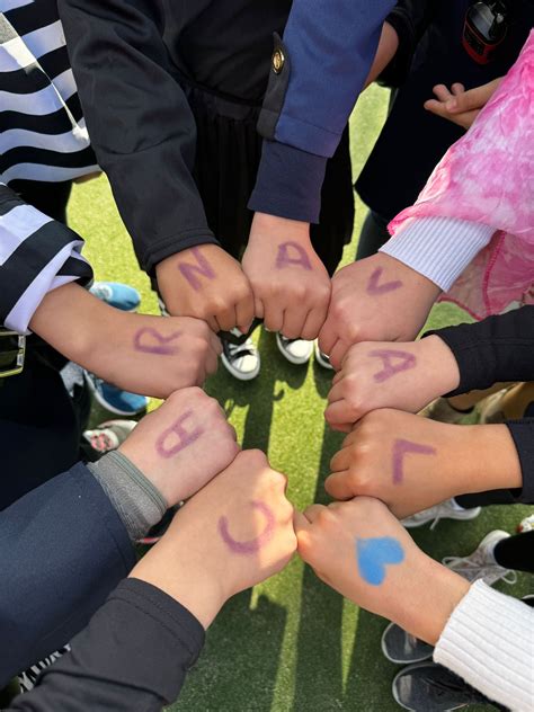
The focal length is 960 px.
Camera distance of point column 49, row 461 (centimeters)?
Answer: Maybe 124.6 centimeters.
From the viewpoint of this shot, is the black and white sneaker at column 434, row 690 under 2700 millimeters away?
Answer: yes
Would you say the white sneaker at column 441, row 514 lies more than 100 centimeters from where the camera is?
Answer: yes
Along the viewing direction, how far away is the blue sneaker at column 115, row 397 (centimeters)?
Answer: Its depth is about 163.7 centimeters.
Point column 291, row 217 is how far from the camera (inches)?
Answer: Close to 47.0 inches.
